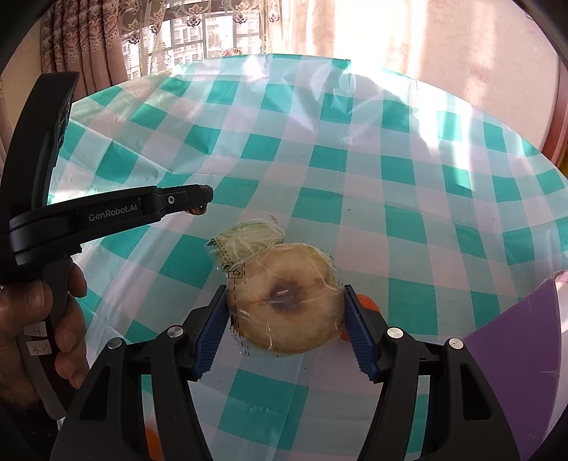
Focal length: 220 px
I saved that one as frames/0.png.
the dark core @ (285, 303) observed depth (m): 0.104
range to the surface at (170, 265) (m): 0.204
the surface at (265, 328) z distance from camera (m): 0.099
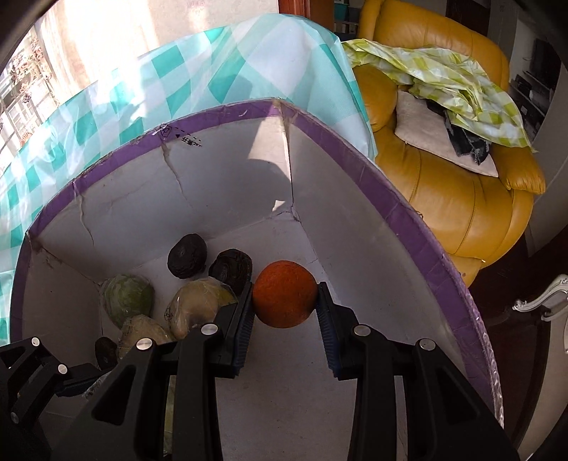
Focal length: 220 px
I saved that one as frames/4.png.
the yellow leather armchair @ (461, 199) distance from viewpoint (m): 0.496
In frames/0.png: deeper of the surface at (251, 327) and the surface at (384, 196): surface at (384, 196)
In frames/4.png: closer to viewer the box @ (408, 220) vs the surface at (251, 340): box @ (408, 220)
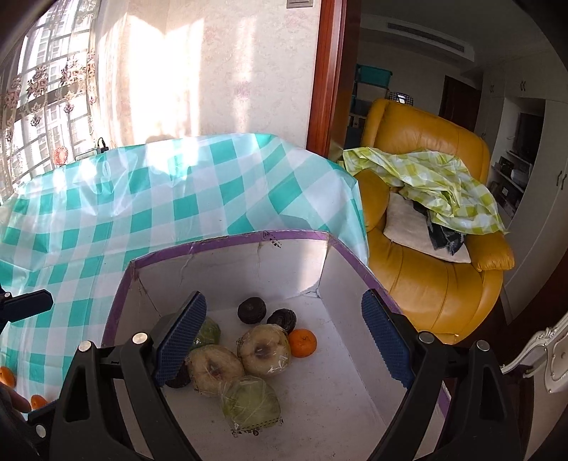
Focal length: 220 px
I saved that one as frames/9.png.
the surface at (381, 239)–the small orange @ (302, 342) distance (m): 0.655
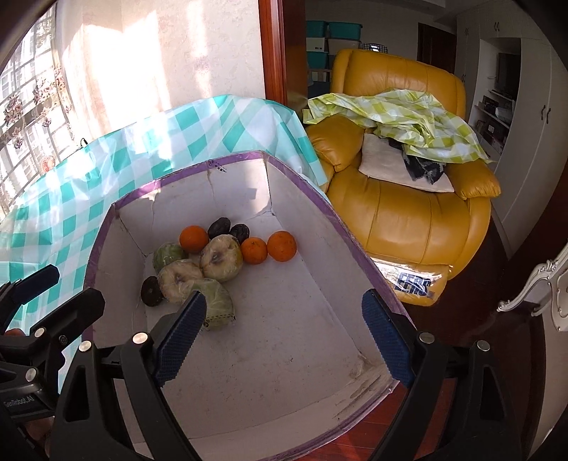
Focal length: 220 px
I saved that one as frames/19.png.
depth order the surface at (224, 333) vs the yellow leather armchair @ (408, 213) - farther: yellow leather armchair @ (408, 213)
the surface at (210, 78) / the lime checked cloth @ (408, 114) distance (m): 0.818
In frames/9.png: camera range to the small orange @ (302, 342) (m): 0.229
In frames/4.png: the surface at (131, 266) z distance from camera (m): 0.182
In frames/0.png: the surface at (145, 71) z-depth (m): 0.637
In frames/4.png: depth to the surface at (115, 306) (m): 0.135
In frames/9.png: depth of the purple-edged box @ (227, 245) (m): 0.241
